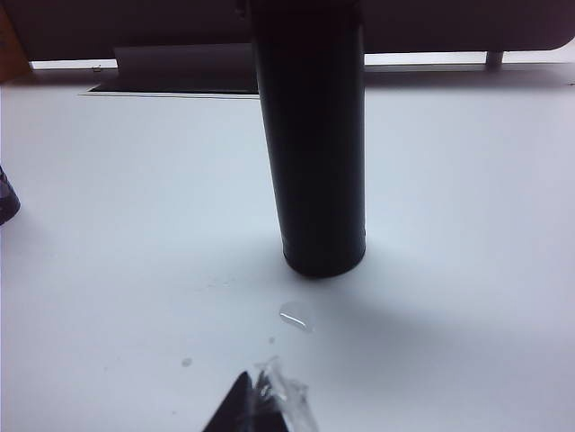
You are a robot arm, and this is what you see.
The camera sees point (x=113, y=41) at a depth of 32 in.
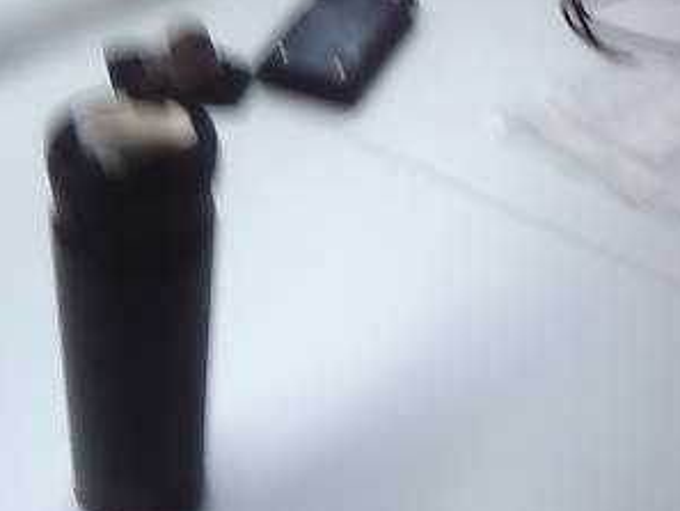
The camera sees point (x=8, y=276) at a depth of 24 in.
